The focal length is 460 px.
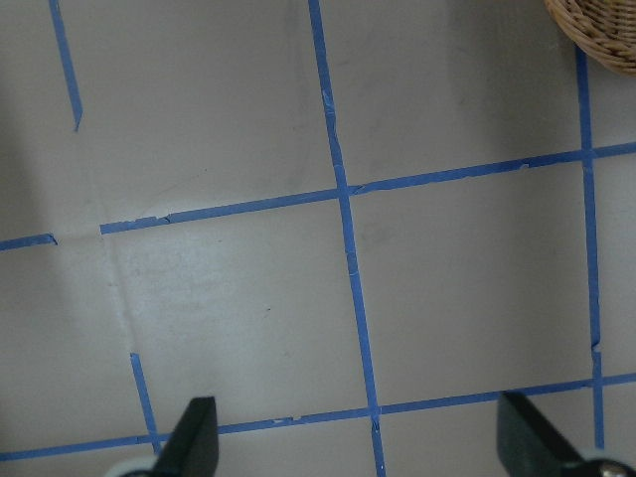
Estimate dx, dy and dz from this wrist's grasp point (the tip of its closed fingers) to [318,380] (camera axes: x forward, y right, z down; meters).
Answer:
(0.332, -0.017, 0.095)

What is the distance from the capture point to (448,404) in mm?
493

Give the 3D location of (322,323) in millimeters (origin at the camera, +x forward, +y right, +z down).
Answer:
(480, -2, 92)

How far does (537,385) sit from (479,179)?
0.229 m

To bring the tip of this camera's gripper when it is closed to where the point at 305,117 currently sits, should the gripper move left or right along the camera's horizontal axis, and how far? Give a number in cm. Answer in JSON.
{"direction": "left", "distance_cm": 2.8}

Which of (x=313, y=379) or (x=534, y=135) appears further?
(x=313, y=379)

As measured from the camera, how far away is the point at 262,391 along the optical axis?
49.6 centimetres

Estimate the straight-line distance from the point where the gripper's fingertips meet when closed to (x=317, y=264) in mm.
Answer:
310

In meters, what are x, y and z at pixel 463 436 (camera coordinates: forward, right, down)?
(0.499, 0.152, 0.219)

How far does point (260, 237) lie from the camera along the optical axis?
464mm

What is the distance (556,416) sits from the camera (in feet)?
1.615

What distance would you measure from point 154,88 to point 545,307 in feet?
1.460

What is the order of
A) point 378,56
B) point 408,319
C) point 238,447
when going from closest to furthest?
point 378,56 → point 408,319 → point 238,447

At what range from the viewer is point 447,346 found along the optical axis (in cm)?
48.0

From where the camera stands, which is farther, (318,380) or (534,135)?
(318,380)

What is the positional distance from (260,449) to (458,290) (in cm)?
27.9

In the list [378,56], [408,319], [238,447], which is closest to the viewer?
[378,56]

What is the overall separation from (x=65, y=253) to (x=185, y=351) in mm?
160

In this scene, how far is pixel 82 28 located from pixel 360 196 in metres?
0.308

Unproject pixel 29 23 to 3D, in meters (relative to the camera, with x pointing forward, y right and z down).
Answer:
(0.433, -0.280, -0.201)

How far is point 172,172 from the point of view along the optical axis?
1.492 feet

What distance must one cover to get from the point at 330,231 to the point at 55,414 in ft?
1.220

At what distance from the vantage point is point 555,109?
433 millimetres

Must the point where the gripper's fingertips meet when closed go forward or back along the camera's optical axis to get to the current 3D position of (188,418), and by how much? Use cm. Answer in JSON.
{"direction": "back", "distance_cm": 3.1}

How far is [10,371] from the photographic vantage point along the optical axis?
0.502 meters

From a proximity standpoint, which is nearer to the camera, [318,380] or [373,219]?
[373,219]

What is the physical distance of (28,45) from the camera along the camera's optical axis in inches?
17.19
